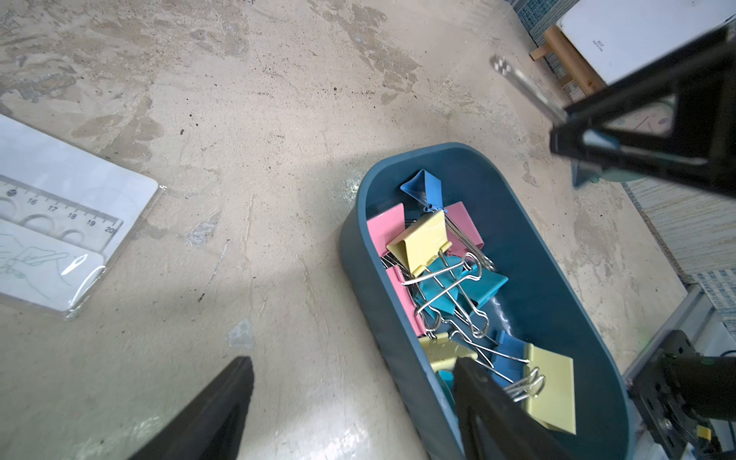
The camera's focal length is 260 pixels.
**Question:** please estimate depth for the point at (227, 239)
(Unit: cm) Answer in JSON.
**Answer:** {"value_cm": 17.7}

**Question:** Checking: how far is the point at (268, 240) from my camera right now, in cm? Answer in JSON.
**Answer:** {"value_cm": 18.7}

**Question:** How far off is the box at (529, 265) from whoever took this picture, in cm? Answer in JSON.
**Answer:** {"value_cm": 22.1}

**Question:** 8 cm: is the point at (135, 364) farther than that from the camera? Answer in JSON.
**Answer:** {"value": true}

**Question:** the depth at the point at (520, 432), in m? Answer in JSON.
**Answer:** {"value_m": 0.064}

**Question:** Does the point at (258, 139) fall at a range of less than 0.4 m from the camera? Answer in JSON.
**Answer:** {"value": true}

